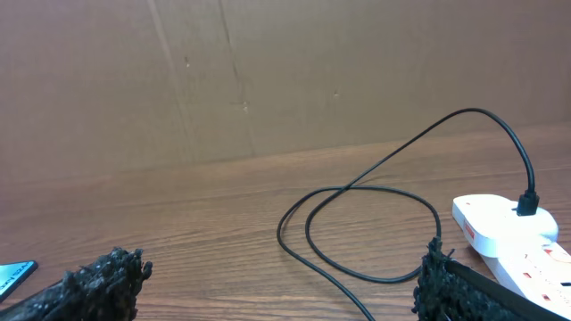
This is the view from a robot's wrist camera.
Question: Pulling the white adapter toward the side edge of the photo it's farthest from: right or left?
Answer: Left

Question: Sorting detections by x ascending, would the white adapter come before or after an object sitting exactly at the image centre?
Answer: After

